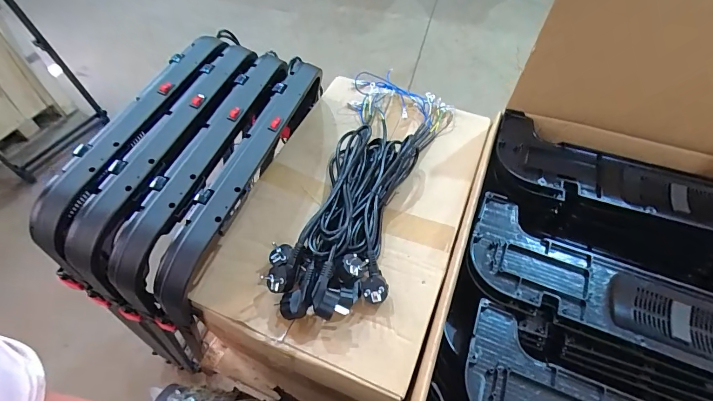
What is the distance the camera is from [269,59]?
2.276ft

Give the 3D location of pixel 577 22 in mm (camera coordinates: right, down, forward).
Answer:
(329, -265, 552)

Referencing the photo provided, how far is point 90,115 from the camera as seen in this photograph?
2.19m

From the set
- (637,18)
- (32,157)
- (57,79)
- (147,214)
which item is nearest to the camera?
(147,214)

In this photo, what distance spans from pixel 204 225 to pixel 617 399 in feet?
1.88

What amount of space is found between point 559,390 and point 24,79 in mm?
2633

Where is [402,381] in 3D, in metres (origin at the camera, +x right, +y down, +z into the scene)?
(0.057, 0.222, 0.455)

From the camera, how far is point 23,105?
6.506 feet

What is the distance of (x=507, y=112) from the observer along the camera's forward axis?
0.70 metres

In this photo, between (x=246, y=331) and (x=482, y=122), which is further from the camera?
(x=482, y=122)

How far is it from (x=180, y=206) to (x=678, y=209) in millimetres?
752

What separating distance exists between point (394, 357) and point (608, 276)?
343 millimetres

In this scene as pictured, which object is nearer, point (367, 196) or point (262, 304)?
point (262, 304)

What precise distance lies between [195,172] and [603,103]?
69.2 centimetres

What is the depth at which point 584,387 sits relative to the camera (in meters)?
0.48

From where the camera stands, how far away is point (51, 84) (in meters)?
2.05

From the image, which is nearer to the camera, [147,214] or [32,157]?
[147,214]

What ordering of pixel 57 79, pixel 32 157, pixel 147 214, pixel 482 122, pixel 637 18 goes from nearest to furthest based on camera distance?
pixel 147 214 < pixel 637 18 < pixel 482 122 < pixel 32 157 < pixel 57 79

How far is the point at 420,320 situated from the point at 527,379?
0.514 feet

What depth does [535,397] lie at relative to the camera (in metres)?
0.48

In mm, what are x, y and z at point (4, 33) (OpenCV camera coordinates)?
(-1712, -814, 1808)

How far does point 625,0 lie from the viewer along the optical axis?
1.696 ft

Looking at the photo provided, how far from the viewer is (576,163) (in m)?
0.63
